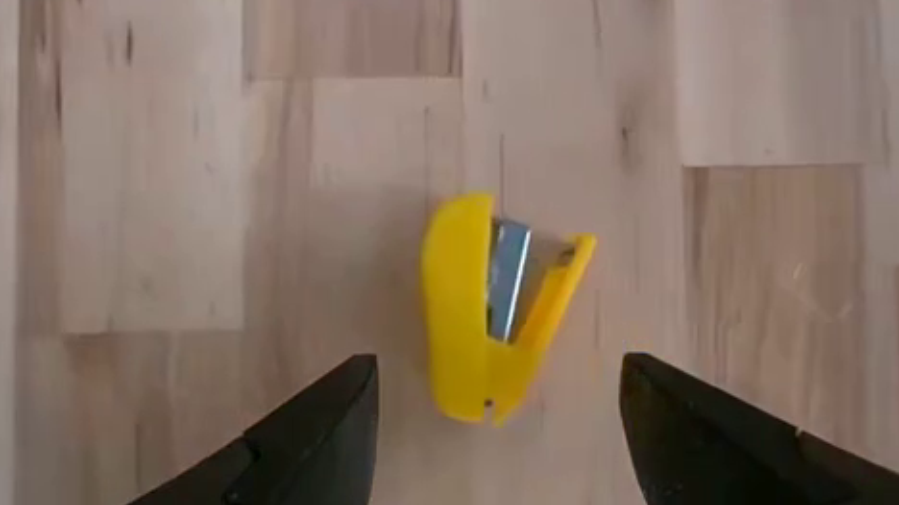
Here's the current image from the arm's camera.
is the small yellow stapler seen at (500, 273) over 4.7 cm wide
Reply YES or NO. NO.
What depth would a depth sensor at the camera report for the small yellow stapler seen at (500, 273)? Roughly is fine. 11 cm.
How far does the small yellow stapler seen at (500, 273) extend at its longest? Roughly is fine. 4 cm.
